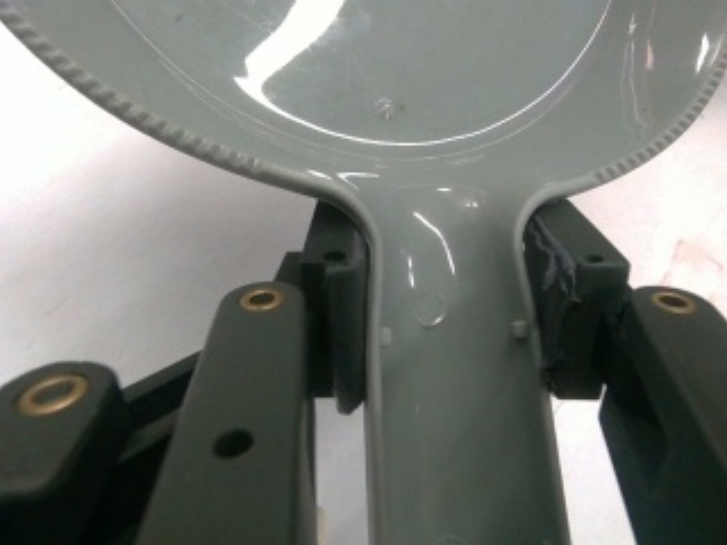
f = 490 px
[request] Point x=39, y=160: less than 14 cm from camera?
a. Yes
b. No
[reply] b
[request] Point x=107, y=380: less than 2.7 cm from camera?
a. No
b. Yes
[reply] a
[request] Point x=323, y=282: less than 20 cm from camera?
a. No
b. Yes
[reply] b
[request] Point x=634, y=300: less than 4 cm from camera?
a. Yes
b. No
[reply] b
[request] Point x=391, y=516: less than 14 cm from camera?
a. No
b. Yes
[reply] b
